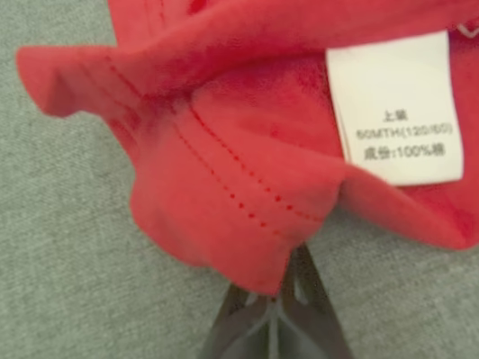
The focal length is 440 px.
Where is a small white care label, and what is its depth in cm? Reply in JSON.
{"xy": [395, 108], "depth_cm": 9.5}
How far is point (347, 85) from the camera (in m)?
0.096
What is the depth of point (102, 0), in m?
0.144
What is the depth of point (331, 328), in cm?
7.5
